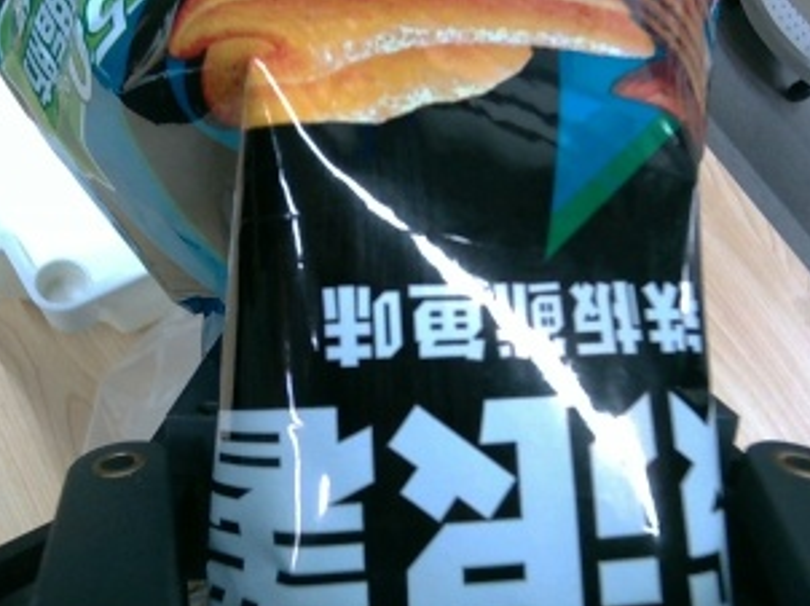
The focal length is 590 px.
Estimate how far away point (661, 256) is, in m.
0.063
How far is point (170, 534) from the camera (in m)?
0.061
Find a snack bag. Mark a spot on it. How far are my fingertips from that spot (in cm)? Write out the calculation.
Where the fingertips would meet: pixel (420, 352), depth ≈ 11.2 cm
Snack bag: pixel (449, 331), depth ≈ 6.1 cm
Ahead = object depth - fingertip depth = 6.1 - 11.2 = -5.1 cm
Right of the fingertips ≈ -0.1 cm
Down from the fingertips ≈ -0.5 cm
Straight-line distance = sqrt(ahead^2 + right^2 + down^2) = sqrt((-5.1)^2 + (-0.1)^2 + (-0.5)^2) = 5.1 cm
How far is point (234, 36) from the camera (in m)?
0.062
